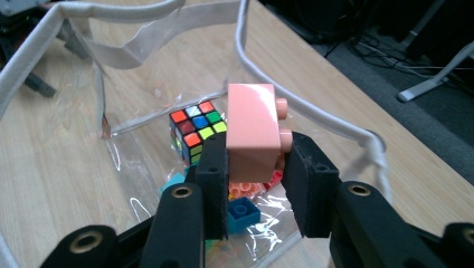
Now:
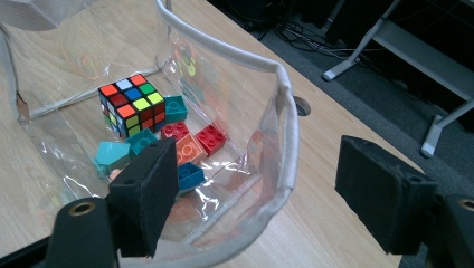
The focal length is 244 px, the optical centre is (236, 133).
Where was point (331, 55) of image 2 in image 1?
[411, 72]
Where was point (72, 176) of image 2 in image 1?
[137, 198]
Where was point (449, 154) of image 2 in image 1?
out of view
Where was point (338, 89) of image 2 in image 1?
[415, 113]
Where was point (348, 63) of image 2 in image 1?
[432, 82]
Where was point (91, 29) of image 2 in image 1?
[169, 50]
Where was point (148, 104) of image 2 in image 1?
[212, 133]
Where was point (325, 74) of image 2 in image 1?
[401, 94]
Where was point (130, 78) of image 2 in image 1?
[199, 105]
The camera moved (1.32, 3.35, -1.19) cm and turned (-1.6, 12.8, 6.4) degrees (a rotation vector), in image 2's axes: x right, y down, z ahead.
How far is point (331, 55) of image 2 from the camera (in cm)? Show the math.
In image 1: (411, 72)
Lens distortion: small
Without the rotation = (411, 72) rotated by (1.6, -12.8, -6.4) degrees = (333, 58)
Disparity in y = 58 - 55 = 3 px, too small to triangulate
Estimated depth ≈ 190.7 cm
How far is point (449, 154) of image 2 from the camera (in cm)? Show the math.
In image 1: out of view, so can't triangulate
Estimated depth ≈ 156.6 cm
